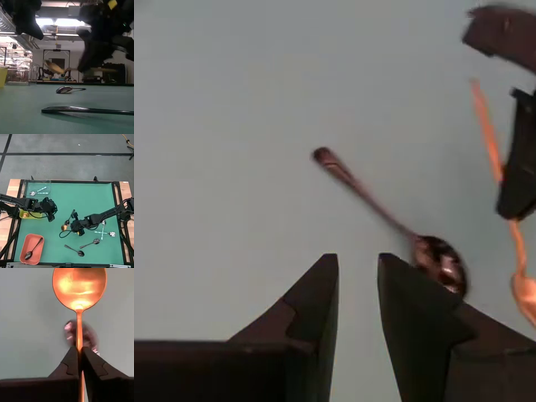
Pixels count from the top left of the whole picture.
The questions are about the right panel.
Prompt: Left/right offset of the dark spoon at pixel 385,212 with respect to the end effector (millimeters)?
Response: 41 millimeters right

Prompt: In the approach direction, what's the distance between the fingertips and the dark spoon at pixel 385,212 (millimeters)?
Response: 181 millimeters

